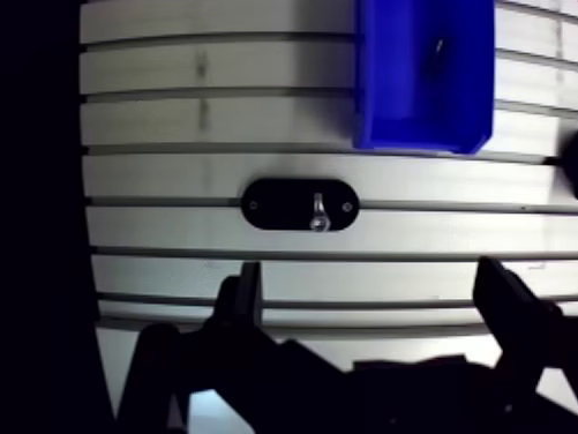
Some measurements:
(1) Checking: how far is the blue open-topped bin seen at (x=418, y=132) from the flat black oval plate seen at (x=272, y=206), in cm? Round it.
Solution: Straight line: 14 cm.
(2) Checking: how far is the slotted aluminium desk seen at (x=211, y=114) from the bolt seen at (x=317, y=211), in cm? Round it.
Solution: Straight line: 13 cm.
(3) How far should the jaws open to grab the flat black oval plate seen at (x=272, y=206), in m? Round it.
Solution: Just about 0.05 m.
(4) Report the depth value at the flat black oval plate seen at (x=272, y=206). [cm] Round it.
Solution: Roughly 38 cm.
